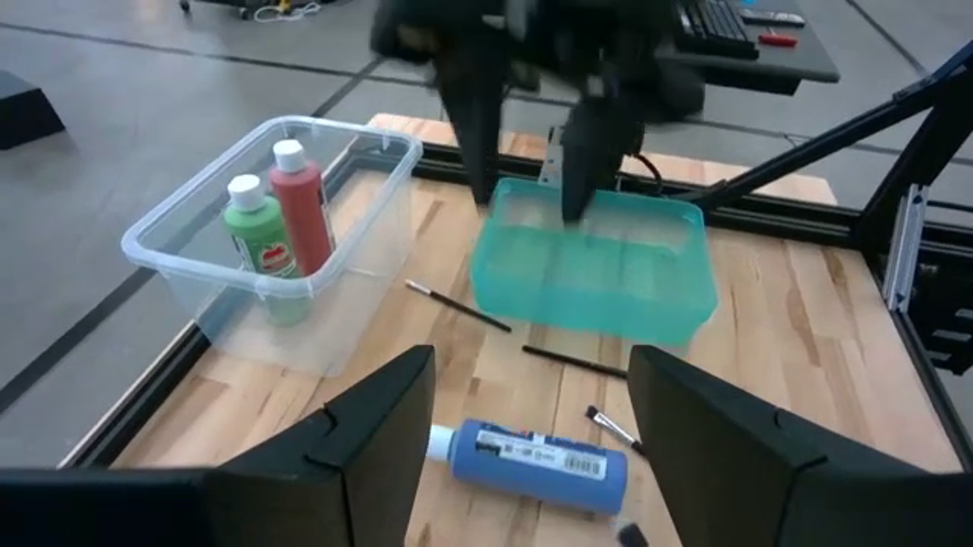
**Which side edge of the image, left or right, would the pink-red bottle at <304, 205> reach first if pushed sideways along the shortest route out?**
Left

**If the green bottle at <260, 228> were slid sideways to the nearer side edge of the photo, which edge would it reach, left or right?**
Left

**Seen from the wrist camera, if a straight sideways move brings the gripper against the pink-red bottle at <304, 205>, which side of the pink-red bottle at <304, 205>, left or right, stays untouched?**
Left

